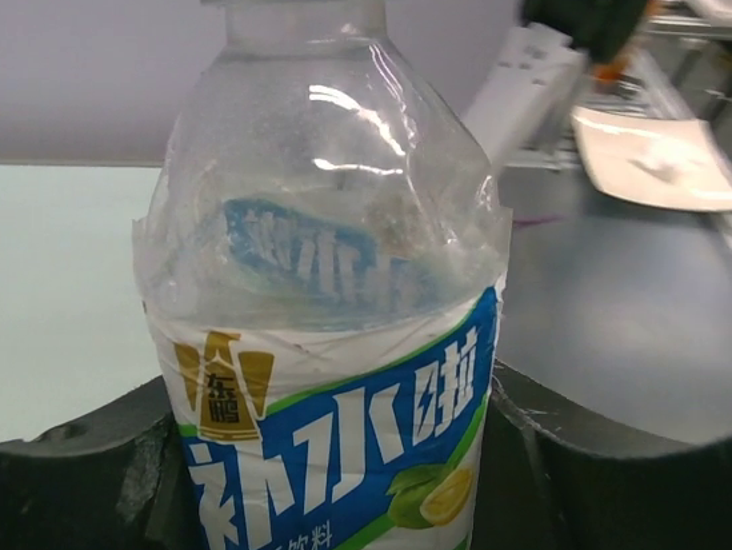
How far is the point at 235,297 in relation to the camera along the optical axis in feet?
0.255

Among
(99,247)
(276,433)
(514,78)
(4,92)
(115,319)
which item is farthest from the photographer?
(4,92)

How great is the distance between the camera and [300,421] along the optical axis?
7.8 cm

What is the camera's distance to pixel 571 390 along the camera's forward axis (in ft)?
1.803

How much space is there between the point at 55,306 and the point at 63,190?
7.73 inches

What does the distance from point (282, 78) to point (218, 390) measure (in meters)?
0.052

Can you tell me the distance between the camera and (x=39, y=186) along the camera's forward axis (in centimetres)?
68.4

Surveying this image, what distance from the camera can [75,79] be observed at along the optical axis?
695mm

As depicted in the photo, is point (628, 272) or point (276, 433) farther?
point (628, 272)

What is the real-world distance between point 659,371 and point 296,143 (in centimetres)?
60.6

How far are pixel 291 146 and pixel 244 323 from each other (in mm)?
29

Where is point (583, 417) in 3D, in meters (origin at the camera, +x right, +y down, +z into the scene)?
(0.035, 0.023, 0.086)

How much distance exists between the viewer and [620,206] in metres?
0.740

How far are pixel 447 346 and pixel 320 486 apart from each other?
2.9cm

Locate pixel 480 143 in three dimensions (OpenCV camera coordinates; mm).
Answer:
(100, -115, 456)

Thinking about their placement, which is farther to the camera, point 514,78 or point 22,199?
point 22,199

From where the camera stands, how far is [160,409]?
8.6 cm

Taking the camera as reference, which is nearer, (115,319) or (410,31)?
(115,319)

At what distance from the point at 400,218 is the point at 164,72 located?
0.725m

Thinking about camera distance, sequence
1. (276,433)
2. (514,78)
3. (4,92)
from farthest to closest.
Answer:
(4,92) > (514,78) > (276,433)

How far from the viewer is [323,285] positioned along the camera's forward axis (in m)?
0.078

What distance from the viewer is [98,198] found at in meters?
0.678

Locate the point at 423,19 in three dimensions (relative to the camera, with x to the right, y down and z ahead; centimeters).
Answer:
(7.2, -32.0, 65.1)
